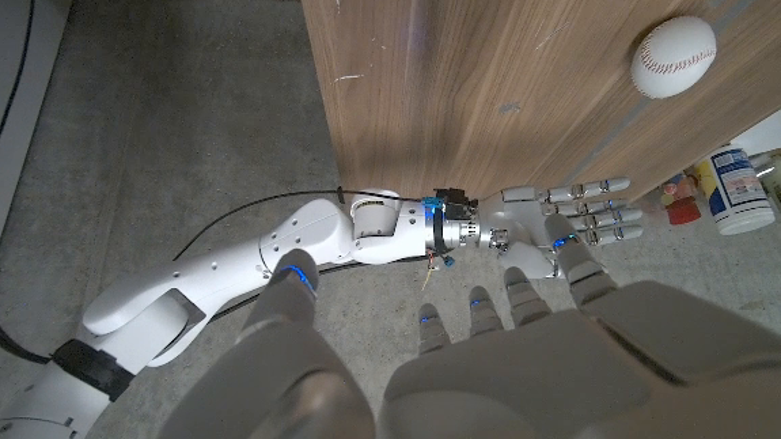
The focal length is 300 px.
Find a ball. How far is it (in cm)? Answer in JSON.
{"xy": [675, 52], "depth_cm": 31.5}
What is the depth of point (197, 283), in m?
0.385
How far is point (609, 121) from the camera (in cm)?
48.5
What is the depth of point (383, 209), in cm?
39.0
